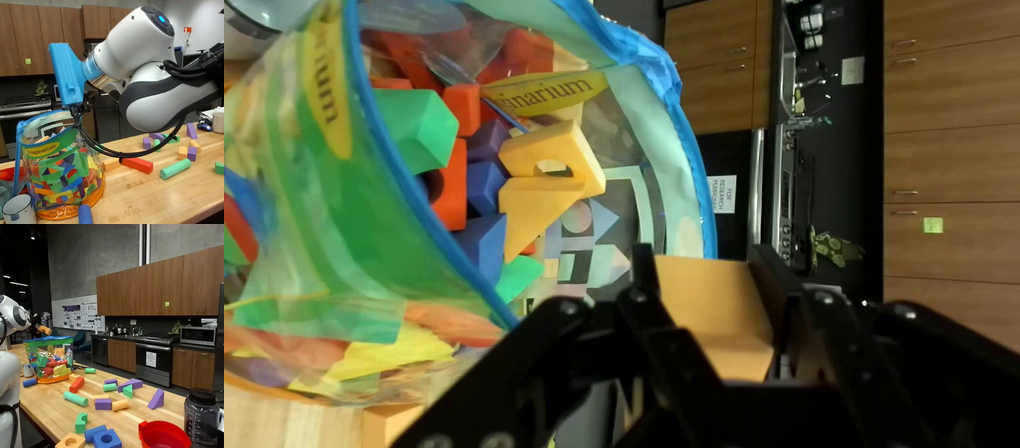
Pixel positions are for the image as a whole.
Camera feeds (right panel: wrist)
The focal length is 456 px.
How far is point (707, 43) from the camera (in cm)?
273.6
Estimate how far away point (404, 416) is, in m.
0.429
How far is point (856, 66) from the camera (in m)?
2.666
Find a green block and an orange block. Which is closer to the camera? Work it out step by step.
Green block: at (417, 127), depth ≈ 27.3 cm
Orange block: at (715, 304), depth ≈ 14.7 cm
Compare the depths: 14.7 < 27.3
Closer: orange block
